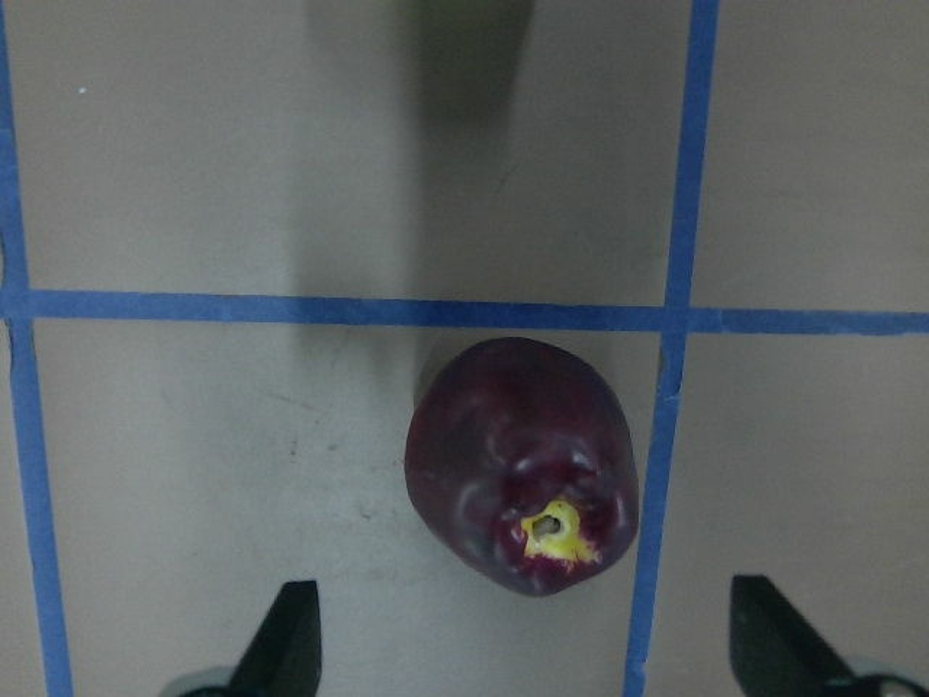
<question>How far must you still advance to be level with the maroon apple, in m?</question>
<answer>approx. 0.032 m</answer>
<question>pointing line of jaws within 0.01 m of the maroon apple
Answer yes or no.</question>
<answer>no</answer>
